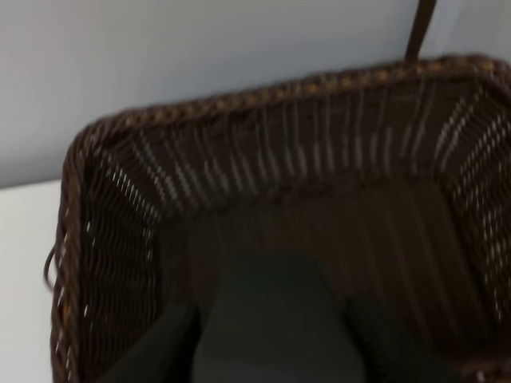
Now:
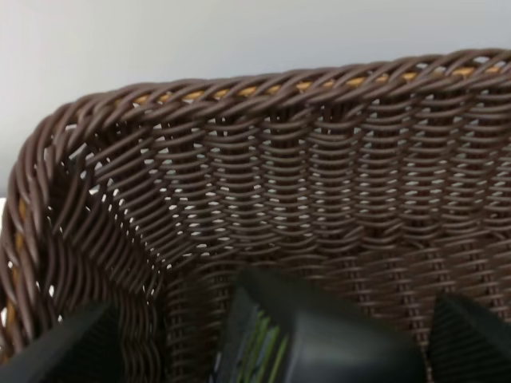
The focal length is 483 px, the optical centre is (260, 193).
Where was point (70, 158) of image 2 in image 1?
[94, 154]
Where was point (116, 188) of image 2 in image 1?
[121, 170]
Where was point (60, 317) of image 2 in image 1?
[93, 241]
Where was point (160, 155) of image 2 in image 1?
[145, 149]
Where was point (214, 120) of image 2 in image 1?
[172, 127]
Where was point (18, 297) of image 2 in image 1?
[72, 228]
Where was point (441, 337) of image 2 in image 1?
on the gripper
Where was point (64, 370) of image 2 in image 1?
on the gripper
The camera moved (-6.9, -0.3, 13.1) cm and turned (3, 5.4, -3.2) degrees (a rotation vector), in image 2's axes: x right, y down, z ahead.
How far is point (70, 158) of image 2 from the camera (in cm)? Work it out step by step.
Match in image 1: (94, 154)
Lens distortion: small
Corrected for the turn = (94, 154) rotated by (-3, -5.4, 3.2) degrees = (44, 168)
Parallax in x = 44 - 70 = -26 px
Pixels from centre = 44 - 260 = -216 px
Depth = (focal length * move right - pixels from centre * move ahead) / parallax = (483 * (-6.9) - (-216) * 13.1) / (-26) = (-3332.7 - (-2829.6)) / (-26) = -503.1 / (-26) = 19.4 cm
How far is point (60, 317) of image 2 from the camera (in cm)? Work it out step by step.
Match in image 1: (93, 241)
Lens distortion: small
Corrected for the turn = (93, 241) rotated by (-3, -5.4, 3.2) degrees = (36, 258)
Parallax in y = 258 - 317 = -59 px
Pixels from centre = 258 - 193 = 65 px
Depth = (focal length * move down - pixels from centre * move ahead) / parallax = (483 * (-0.3) - 65 * 13.1) / (-59) = (-144.9 - 851.5) / (-59) = -996.4 / (-59) = 16.9 cm
